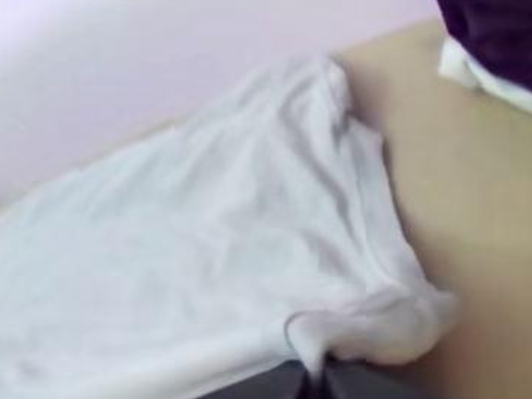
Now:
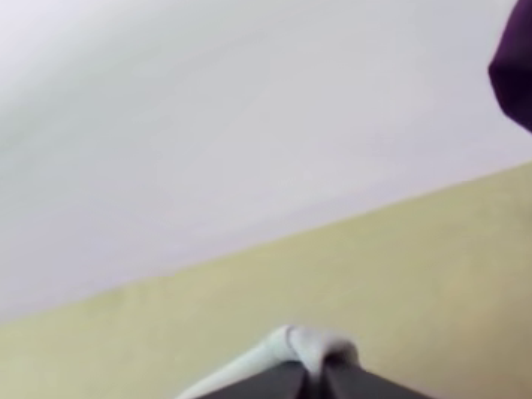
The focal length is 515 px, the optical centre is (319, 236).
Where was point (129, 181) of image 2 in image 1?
[167, 56]
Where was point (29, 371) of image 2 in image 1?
[96, 187]
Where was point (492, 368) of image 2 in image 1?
[402, 107]
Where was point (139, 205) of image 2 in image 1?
[173, 74]
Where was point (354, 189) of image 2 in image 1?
[324, 54]
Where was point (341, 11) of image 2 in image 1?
out of view
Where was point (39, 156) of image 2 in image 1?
[99, 42]
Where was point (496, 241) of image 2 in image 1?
[406, 55]
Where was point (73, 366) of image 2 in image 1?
[137, 170]
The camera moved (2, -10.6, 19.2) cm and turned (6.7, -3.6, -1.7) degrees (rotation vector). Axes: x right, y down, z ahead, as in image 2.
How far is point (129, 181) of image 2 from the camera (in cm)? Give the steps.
Same point in image 1: (167, 56)
Lens distortion: too large to triangulate
Estimated depth ≈ 41.0 cm
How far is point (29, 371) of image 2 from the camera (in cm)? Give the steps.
Same point in image 1: (96, 187)
Lens distortion: too large to triangulate
Estimated depth ≈ 35.1 cm
